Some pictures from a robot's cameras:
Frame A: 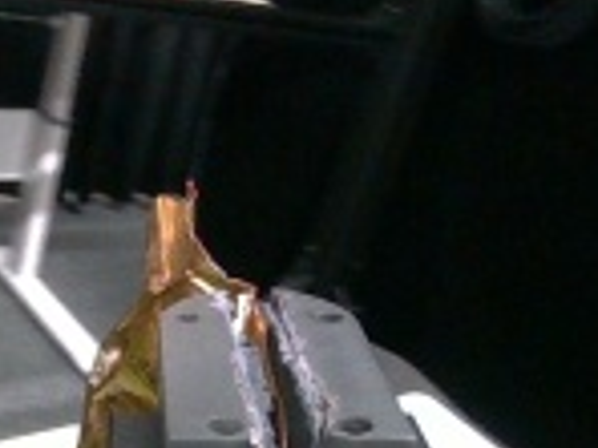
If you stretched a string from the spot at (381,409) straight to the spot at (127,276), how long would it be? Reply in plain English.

It's about 2.05 metres.

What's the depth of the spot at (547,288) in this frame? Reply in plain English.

Depth: 1.47 metres.

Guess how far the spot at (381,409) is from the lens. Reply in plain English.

It's 0.08 metres away.

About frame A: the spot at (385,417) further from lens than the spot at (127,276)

No.

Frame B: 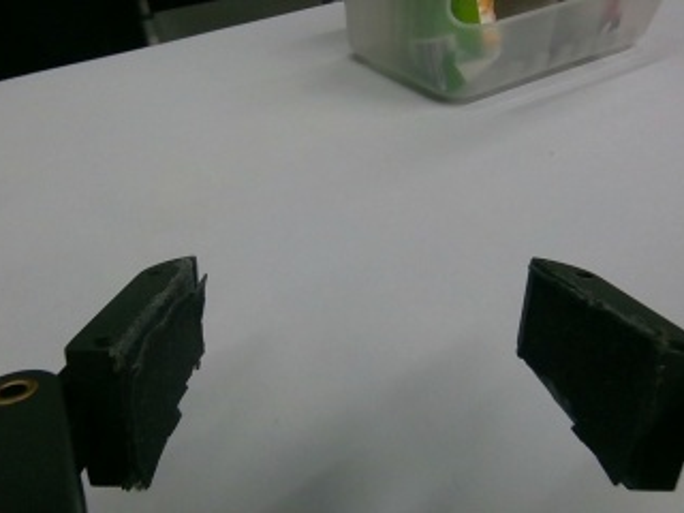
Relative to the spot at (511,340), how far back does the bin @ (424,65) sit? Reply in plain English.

0.13 metres behind.

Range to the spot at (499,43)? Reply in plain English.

0.29 metres.

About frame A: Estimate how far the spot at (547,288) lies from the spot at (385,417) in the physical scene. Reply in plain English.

I get 1.45 metres.

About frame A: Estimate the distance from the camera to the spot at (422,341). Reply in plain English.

Close to 1.65 metres.

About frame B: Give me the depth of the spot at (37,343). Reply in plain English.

Its depth is about 0.17 metres.

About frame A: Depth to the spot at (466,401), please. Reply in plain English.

I'd say 1.59 metres.

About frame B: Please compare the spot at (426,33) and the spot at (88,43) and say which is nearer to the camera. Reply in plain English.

That would be the spot at (426,33).

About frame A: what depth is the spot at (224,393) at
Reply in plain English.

Close to 0.09 metres.

